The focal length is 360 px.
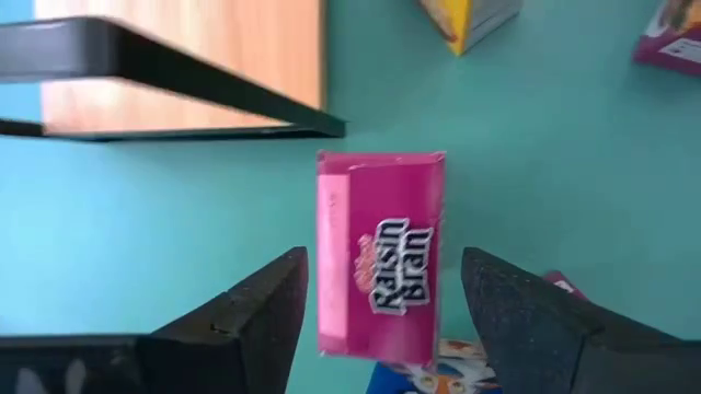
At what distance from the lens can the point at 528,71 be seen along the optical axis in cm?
20.3

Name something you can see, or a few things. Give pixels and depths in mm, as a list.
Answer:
- pink Raisin Bran cereal box (381, 254): 109 mm

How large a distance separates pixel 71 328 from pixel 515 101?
365mm

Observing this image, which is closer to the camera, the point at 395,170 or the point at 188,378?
the point at 188,378

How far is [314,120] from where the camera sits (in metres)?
0.175

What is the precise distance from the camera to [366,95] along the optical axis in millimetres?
224

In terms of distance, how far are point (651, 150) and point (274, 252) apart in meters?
0.233

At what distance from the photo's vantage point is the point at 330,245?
114 millimetres

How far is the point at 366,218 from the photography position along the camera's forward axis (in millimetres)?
110

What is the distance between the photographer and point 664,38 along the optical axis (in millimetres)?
163

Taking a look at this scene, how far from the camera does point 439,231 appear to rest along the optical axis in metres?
0.109

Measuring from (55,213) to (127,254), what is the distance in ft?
0.239

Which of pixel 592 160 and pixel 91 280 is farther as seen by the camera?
pixel 91 280

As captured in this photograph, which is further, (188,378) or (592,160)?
(592,160)

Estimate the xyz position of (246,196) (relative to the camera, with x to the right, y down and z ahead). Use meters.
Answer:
(-0.074, -0.003, 0.247)

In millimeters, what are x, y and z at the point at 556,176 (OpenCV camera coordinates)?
(117, -14, 204)

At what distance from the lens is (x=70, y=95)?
0.222 metres

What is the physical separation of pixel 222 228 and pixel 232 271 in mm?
32
